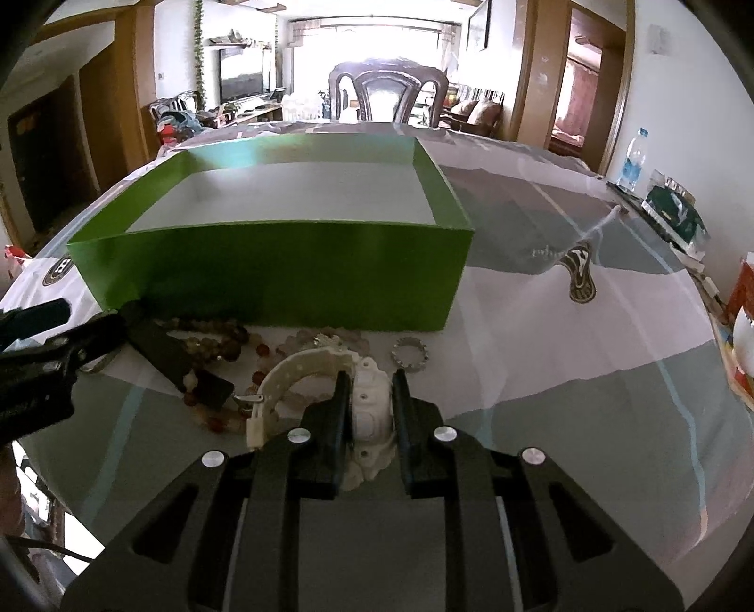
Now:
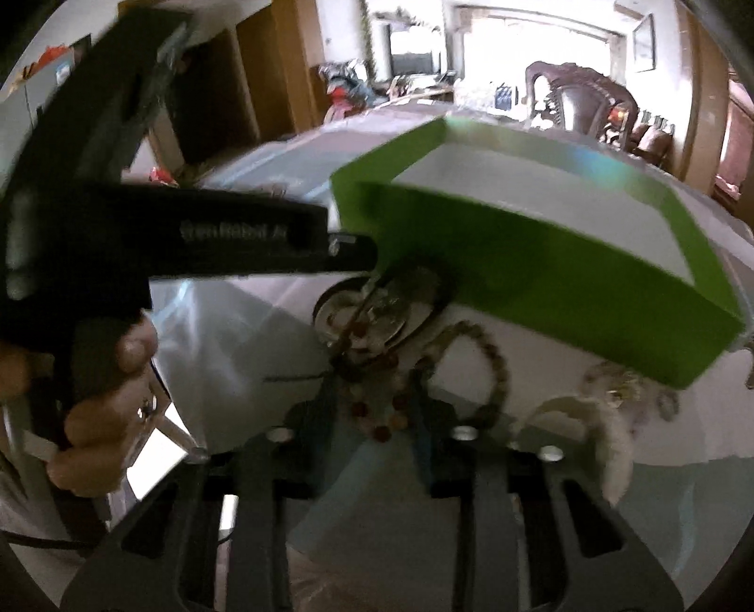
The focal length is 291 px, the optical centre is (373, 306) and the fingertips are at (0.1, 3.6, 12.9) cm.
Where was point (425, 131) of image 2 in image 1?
[166, 168]
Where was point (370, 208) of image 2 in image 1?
[106, 262]
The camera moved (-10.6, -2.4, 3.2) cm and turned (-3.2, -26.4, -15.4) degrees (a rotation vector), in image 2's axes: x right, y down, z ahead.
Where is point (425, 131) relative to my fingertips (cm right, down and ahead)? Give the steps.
In image 1: (166, 168)
Lens distortion: too large to triangulate
Depth: about 24.5 cm
Right of the camera: about 5.1 cm
Down from the camera: about -17.2 cm
Offset = (right, down, depth) - fingertips = (5.1, -17.2, 24.5) - (0.1, 3.6, 12.9) = (5.0, -20.8, 11.6) cm
Between the fingers? no
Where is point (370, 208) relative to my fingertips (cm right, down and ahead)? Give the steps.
In image 1: (106, 262)
Lens distortion: too large to triangulate
Depth: about 17.2 cm
Right of the camera: about -0.2 cm
Down from the camera: about -6.0 cm
Offset = (right, down, depth) - fingertips = (-0.2, -6.0, 17.2) - (0.1, 3.6, 12.9) = (-0.3, -9.6, 4.3) cm
Between the fingers? no
